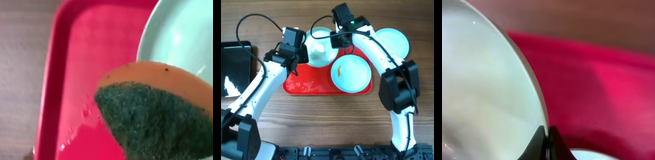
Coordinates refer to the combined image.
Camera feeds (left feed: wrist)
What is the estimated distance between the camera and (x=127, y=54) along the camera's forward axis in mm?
227

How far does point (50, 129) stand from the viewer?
0.714 feet

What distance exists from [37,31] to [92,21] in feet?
0.182

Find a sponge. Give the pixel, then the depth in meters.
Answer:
(162, 123), 0.077 meters

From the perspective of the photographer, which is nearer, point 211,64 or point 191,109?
point 191,109

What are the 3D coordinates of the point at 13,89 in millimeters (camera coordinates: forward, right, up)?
(236, -87, -9)

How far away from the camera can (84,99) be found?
224 millimetres

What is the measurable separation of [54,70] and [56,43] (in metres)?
0.026

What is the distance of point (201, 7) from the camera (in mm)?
166

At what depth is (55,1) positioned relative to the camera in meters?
0.247

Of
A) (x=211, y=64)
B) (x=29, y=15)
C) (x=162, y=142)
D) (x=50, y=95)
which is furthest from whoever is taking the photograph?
(x=29, y=15)

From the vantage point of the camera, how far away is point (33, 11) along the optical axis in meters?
0.248

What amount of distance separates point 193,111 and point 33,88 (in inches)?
7.28

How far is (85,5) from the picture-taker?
0.776 ft

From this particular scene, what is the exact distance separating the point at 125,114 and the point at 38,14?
19.8 centimetres

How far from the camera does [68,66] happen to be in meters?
0.231

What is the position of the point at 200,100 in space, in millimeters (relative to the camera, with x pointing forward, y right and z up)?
(82, 36, -8)

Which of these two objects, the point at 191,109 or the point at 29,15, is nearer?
the point at 191,109
